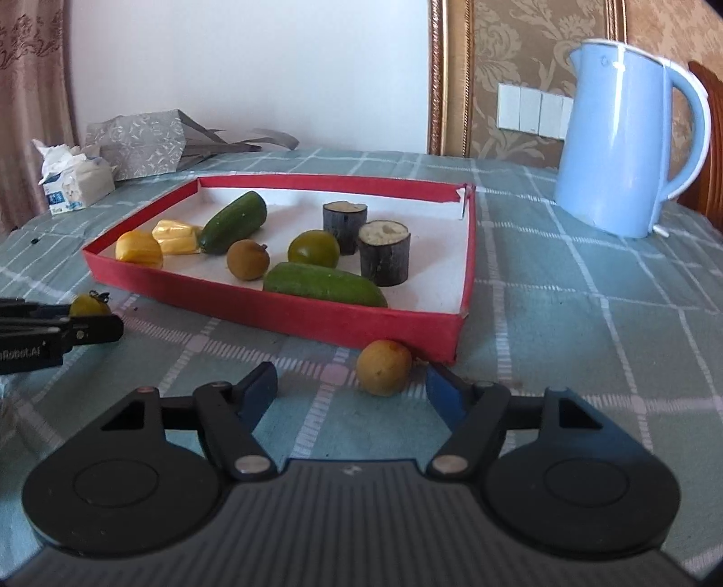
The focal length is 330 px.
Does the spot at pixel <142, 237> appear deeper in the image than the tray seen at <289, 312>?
yes
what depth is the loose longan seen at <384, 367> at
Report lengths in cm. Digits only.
14.8
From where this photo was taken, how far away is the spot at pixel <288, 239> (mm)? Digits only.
290
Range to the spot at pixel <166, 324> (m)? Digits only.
0.208
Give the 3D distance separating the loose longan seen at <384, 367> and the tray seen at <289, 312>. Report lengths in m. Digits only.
0.060
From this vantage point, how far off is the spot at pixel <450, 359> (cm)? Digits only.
16.9
